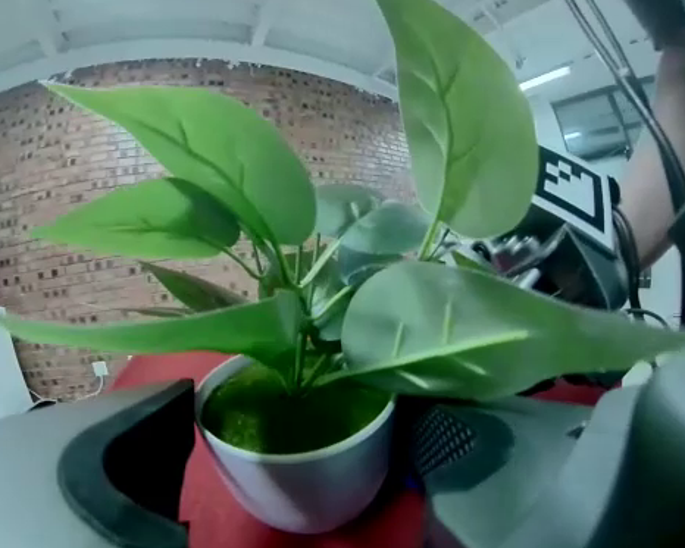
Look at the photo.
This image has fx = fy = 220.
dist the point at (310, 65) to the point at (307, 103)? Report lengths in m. Around 0.57 m, point to point.
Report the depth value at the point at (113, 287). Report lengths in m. Somewhere near 0.97 m.
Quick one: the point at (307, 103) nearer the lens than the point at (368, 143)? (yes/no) yes
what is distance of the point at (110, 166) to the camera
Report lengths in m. 0.90 m from the camera.
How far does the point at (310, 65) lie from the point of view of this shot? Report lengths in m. Looks like 1.77 m.
